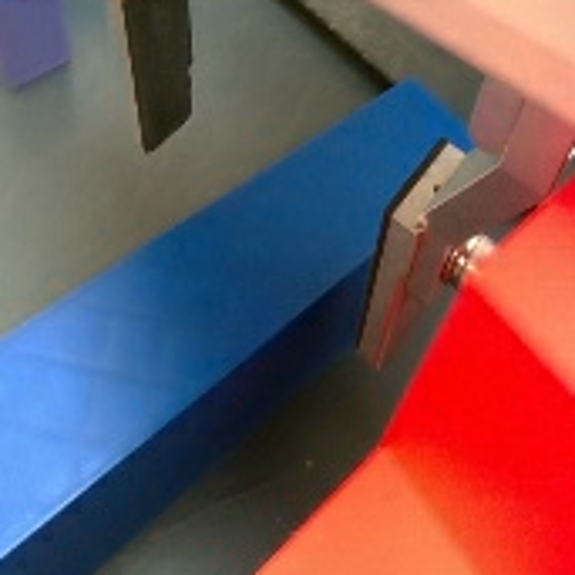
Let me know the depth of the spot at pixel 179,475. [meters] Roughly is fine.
0.14

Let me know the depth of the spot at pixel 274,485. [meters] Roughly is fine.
0.15

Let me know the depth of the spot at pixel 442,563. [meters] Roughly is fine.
0.08

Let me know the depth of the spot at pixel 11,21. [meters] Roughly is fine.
0.20

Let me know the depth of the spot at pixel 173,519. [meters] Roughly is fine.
0.14

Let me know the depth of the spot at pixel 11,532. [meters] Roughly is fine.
0.10

